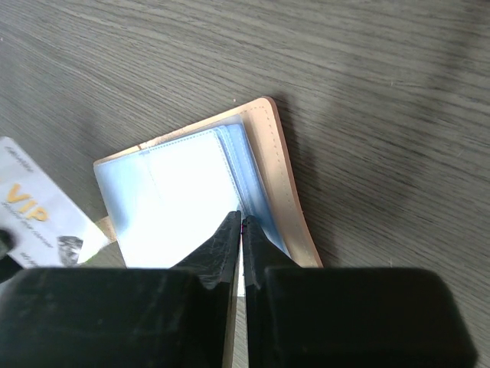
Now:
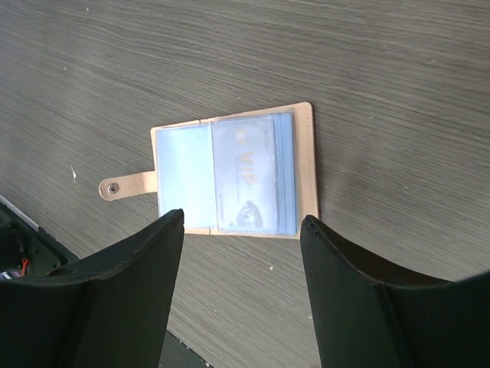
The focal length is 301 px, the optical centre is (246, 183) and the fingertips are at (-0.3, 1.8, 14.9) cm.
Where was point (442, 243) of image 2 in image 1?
out of view
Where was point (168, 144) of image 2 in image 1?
[112, 183]
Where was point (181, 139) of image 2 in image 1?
[124, 173]
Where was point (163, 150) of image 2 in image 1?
[108, 190]
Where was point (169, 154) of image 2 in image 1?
[115, 195]
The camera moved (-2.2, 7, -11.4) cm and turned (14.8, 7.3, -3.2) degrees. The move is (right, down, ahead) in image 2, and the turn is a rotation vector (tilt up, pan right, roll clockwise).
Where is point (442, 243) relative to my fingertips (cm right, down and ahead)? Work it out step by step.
In image 1: out of view, so can't triangulate
Depth ≈ 19.5 cm
Right of the camera ≈ 12.9 cm
Down from the camera ≈ 3.9 cm
Offset = (right, down, depth) - fingertips = (12.9, 3.9, 19.5) - (-0.3, 1.8, 14.9) = (13.2, 2.1, 4.6) cm
Would the fingertips close on that exact spot? no
